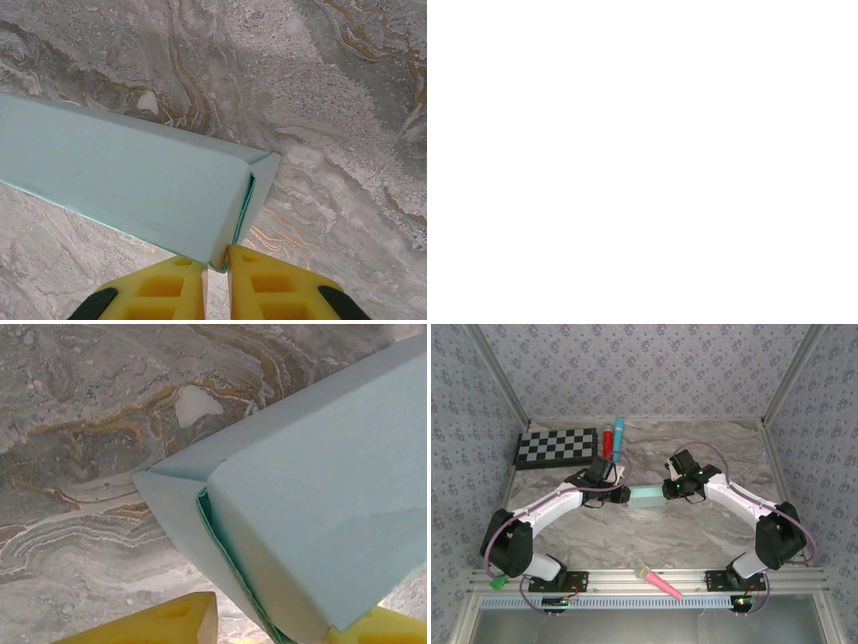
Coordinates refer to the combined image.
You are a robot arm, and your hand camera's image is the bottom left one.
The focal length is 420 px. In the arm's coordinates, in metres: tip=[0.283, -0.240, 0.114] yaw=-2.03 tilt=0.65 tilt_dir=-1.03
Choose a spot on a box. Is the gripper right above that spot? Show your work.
Box: pixel (390, 469)
Going straight down, the gripper lands at: (262, 615)
Error right in the image ≈ 0.020 m
Error up in the image ≈ 0.031 m
Image right, in the arm's axes = (cos(yaw), sin(yaw)) = (cos(-2.03), sin(-2.03)) = (-0.443, -0.896)
Image up, in the arm's axes = (-sin(yaw), cos(yaw)) = (0.896, -0.443)
Move = error right · image right + error up · image up = 0.020 · (-0.443, -0.896) + 0.031 · (0.896, -0.443) = (0.019, -0.032) m
Target = tip + move = (0.283, -0.240) + (0.019, -0.032) = (0.302, -0.272) m
Distance to move = √(0.019² + (-0.032)²) = 0.037 m
Lined up (within 0.02 m)? 0.037 ≥ 0.02, so no
